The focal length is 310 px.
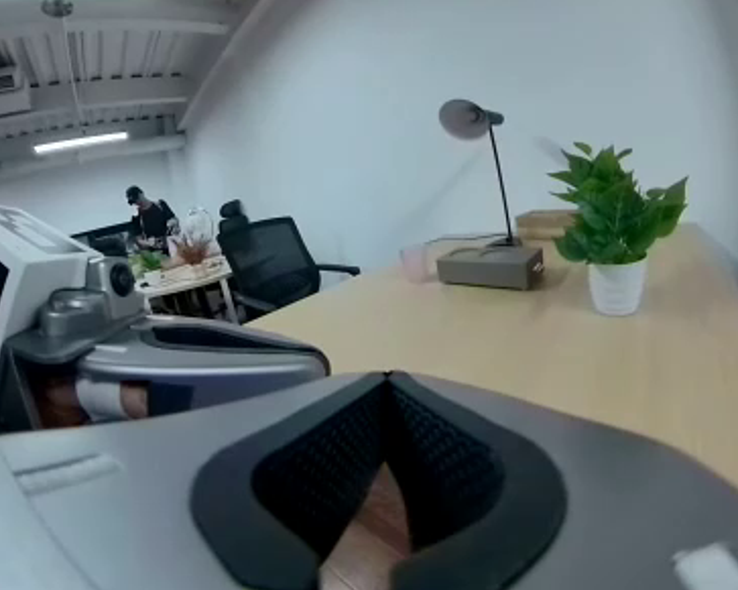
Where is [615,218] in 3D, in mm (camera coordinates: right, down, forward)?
(361, -98, 364)

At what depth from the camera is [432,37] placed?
37.56 inches

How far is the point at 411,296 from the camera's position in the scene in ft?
2.404

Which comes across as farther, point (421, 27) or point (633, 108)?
point (421, 27)

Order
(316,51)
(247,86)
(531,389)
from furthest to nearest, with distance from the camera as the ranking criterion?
(247,86), (316,51), (531,389)

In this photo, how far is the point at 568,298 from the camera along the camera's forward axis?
522 mm

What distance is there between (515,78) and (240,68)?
231.2 cm

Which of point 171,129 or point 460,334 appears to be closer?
point 460,334

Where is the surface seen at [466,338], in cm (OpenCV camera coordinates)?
(16.0, 7.5, 50.0)

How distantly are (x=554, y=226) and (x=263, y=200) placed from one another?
2.287 metres

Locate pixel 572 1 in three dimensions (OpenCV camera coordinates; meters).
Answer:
(0.641, -0.896, 0.572)

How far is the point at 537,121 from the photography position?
2.789 feet

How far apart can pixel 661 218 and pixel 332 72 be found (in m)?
1.666

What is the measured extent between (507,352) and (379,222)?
1.258 metres

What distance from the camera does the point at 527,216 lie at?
908 mm

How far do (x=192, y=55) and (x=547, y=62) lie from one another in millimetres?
3506

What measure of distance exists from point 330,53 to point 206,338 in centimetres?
177.4

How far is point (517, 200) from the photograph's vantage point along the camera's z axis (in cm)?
102.7

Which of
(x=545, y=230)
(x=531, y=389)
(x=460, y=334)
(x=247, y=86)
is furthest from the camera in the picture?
(x=247, y=86)

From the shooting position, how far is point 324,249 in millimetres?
2066

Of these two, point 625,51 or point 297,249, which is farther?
point 297,249

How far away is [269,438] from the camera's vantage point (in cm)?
7.3

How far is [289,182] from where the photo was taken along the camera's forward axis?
207.7cm
